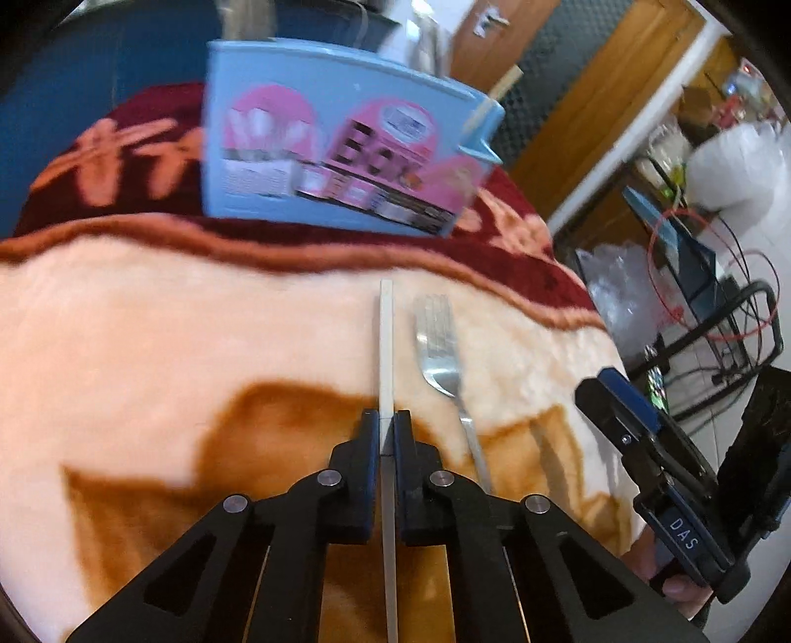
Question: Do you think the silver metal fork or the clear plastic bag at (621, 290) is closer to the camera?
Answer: The silver metal fork

